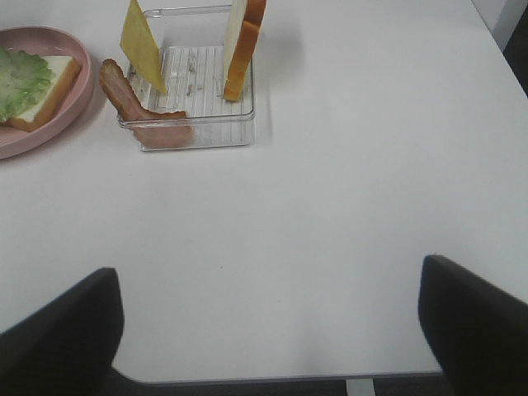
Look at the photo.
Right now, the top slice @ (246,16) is 33.1 cm from the gripper tips.
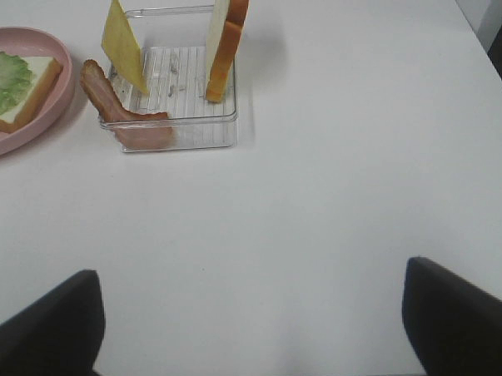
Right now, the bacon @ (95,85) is 32.6 cm from the gripper tips.
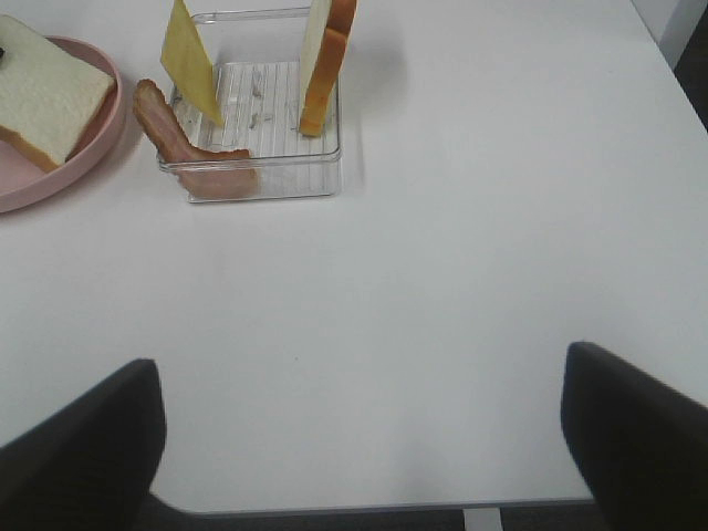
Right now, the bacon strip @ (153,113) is 32.6 cm from the gripper tips.
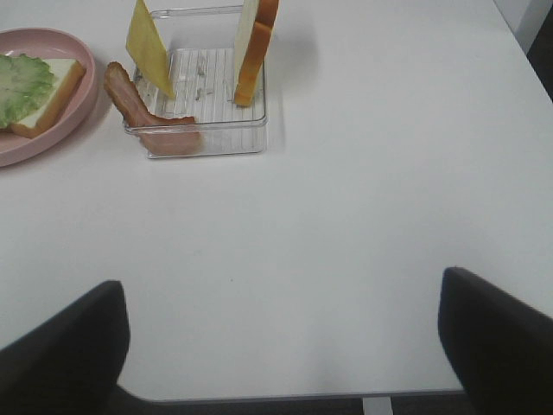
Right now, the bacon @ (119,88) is 32.6 cm from the gripper tips.
